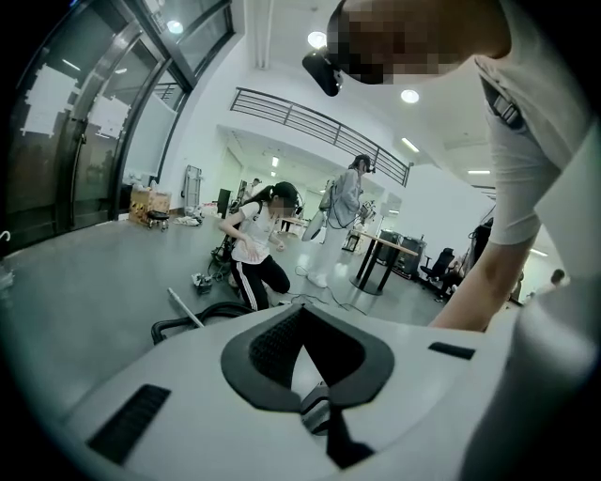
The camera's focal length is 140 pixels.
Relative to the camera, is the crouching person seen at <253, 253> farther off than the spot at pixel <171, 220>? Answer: no
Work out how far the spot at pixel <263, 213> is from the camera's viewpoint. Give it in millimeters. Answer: 1032 mm
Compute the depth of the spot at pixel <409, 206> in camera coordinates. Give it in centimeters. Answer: 425.6 cm
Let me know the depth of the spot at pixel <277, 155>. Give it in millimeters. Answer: 4623 mm
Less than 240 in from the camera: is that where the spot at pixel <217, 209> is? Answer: yes
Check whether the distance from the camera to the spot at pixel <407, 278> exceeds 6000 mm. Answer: no
